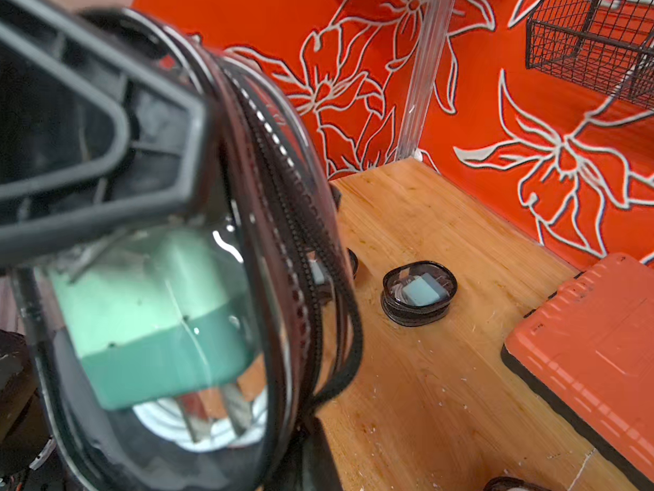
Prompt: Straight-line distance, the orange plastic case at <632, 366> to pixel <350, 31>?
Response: Roughly 605 mm in a straight line.

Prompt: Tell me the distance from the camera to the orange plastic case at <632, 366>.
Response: The camera is 422 mm from the orange plastic case at <632, 366>.

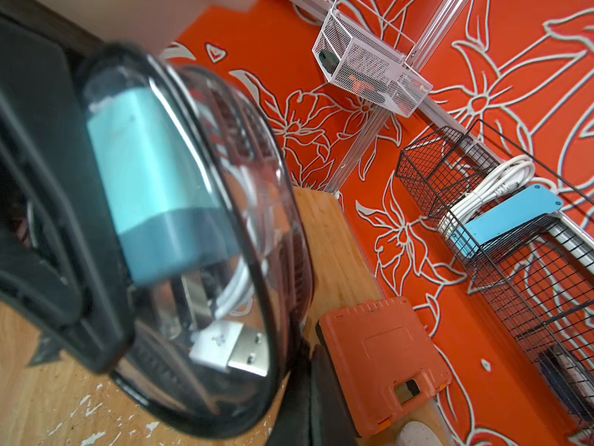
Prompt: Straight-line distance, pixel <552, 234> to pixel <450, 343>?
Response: Roughly 294 mm in a straight line.

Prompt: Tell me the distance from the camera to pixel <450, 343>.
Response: The camera is 544 mm from pixel <450, 343>.

